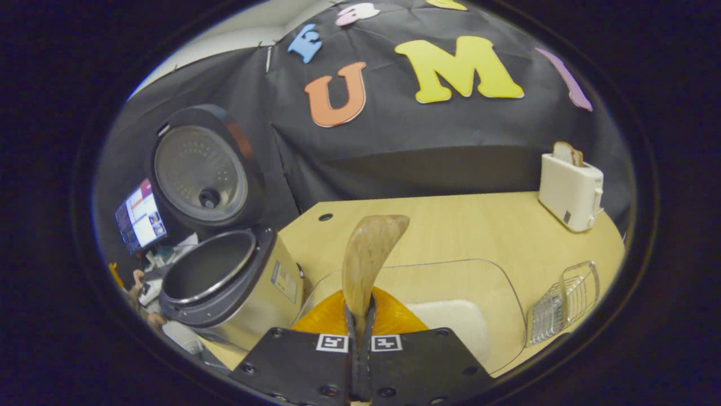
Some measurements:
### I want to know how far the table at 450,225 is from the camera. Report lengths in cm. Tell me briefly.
From the viewpoint of this photo, the table at 450,225 is 41.1 centimetres away.

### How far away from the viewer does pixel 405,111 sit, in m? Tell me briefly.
The z-distance from the camera to pixel 405,111 is 0.507 metres.

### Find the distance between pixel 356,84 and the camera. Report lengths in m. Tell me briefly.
Pixel 356,84 appears at a camera distance of 0.532 metres.

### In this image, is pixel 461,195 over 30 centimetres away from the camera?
Yep

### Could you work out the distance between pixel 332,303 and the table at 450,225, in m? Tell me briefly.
The table at 450,225 lies at a distance from pixel 332,303 of about 0.390 metres.

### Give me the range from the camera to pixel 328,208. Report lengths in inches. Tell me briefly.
Along the camera's viewing axis, pixel 328,208 is 27.4 inches out.

